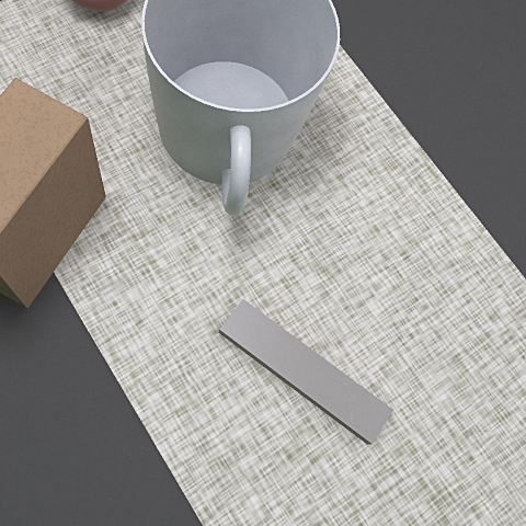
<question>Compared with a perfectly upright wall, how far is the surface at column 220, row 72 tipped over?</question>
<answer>90°</answer>
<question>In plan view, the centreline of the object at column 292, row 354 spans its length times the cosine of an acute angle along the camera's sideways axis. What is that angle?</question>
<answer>36°</answer>
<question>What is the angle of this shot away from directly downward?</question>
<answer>20°</answer>
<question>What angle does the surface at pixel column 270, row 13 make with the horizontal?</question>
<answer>86°</answer>
